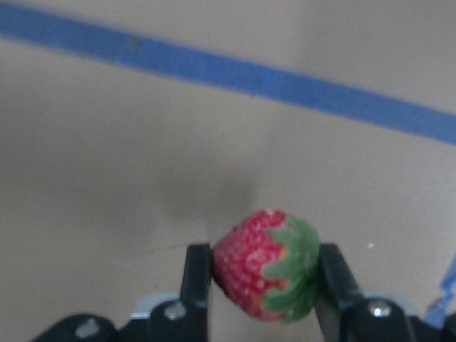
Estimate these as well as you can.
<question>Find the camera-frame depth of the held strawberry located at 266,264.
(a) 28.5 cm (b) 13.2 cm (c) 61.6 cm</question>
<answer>b</answer>
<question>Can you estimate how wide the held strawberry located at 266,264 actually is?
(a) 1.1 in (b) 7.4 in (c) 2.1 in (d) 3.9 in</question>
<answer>a</answer>
